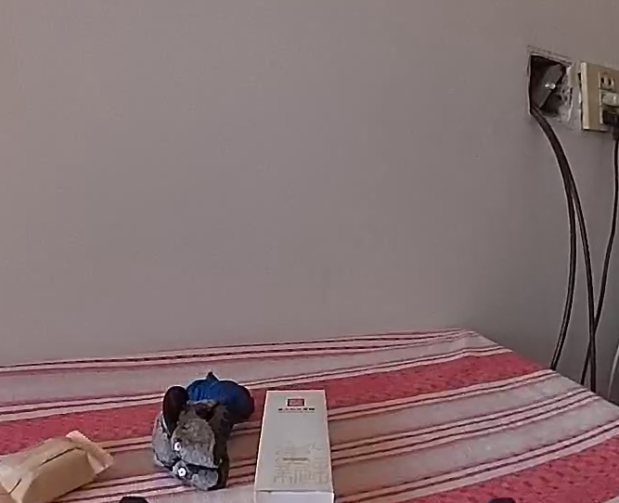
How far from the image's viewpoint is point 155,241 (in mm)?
457

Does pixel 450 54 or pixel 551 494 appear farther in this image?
pixel 450 54

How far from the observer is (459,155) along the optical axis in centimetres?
56.2

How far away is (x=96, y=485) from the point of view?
0.298 meters

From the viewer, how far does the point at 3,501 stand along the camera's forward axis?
0.899ft

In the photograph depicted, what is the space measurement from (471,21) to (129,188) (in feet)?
1.226

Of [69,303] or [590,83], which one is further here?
[590,83]

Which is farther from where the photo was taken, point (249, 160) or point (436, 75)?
point (436, 75)

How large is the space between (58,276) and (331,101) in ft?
0.900

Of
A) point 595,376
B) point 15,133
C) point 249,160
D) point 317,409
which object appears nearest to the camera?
point 317,409

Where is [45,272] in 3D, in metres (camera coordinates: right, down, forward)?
(-0.210, 0.010, 0.423)

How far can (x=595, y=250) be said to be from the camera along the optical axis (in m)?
0.669

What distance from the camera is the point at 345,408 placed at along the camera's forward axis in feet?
1.313

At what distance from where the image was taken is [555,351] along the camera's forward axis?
668 millimetres

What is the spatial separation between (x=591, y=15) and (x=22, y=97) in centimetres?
62.7

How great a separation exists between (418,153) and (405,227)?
0.242 ft

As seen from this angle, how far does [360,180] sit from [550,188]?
0.251 m

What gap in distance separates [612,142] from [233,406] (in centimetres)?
58.3

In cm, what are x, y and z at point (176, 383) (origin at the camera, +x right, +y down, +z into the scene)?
(-10.6, 10.3, 43.7)

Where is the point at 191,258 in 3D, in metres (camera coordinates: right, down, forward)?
(-0.098, 0.004, 0.472)

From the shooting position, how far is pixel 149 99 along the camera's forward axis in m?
0.435

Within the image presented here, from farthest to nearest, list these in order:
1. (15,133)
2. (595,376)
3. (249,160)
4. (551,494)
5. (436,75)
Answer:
1. (595,376)
2. (436,75)
3. (249,160)
4. (15,133)
5. (551,494)

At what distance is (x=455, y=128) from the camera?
554 millimetres
